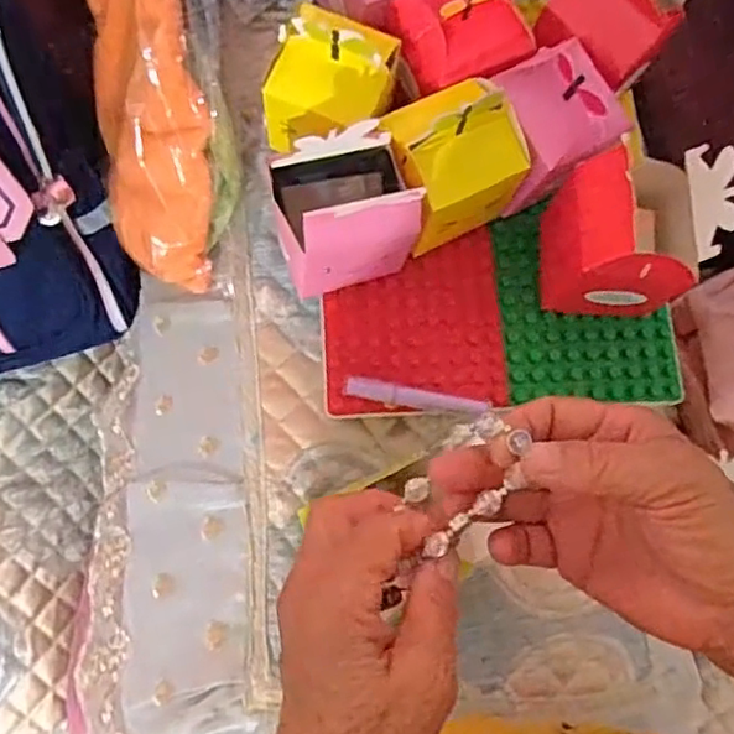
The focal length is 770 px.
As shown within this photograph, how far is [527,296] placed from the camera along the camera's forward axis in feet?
2.066

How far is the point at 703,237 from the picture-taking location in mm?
506

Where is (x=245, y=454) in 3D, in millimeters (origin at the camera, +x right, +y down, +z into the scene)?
(-93, 67, 590)

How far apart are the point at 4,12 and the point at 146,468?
15.06 inches

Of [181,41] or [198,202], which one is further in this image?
[198,202]

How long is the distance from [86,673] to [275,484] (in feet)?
0.715

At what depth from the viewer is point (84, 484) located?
80.5 cm

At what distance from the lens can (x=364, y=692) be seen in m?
0.288

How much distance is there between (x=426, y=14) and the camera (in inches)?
22.14

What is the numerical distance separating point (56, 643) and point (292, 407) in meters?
0.375

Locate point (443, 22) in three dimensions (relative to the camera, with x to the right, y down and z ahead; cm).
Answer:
(5.7, -25.6, 56.5)

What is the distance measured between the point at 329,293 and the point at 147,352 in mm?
169

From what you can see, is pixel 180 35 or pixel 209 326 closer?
pixel 180 35

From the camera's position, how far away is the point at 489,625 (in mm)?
571

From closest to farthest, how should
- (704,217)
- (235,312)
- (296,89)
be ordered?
(704,217)
(296,89)
(235,312)

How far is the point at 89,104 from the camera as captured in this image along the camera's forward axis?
67.4 cm

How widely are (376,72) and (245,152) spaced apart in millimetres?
174

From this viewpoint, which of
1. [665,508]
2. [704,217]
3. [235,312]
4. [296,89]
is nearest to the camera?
[665,508]

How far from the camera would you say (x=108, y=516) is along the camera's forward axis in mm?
640

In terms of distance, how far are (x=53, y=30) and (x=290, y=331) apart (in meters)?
0.326

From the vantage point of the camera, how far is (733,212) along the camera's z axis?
0.494 metres

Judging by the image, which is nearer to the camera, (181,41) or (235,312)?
(181,41)

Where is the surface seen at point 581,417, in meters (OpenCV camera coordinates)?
(0.092, 0.022, 0.332)
